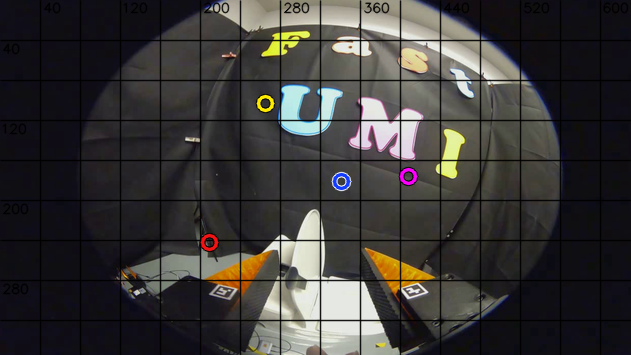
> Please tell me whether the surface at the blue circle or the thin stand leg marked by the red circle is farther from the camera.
the thin stand leg marked by the red circle
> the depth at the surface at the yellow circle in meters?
0.881 m
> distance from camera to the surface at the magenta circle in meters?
0.808 m
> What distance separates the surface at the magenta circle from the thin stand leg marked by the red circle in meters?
1.675 m
